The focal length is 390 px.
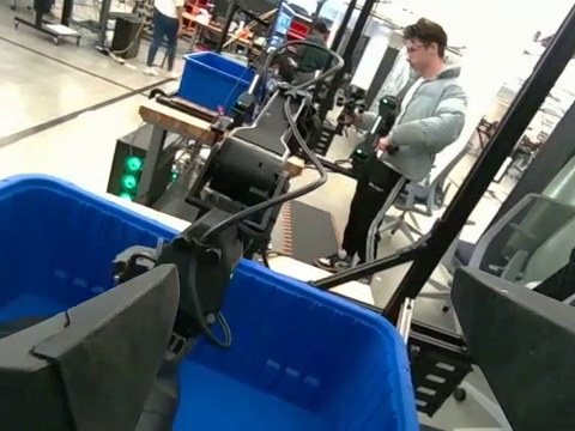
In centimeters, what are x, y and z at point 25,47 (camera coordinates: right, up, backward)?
(-286.6, 184.2, -423.5)

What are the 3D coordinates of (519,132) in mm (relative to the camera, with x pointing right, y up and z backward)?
(390, 140, -647)

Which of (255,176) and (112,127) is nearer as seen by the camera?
(255,176)

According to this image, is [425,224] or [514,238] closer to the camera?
[514,238]

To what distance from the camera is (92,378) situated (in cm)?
6.7

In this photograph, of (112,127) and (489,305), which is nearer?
(489,305)

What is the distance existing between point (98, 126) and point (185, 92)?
179.8cm

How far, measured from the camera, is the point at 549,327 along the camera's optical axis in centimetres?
7.2

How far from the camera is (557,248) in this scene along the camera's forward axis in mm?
2333

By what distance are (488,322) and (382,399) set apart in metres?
0.417

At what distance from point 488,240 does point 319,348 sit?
222.2 cm

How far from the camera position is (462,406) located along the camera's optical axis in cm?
187.8

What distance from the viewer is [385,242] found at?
3.311 meters

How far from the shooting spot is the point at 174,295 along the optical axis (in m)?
0.102

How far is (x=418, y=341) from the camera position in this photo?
2.805 feet

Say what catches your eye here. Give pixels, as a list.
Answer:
- person (407,133)

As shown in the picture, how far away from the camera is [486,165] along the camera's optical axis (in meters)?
0.678

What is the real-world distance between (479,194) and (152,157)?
1.599 meters
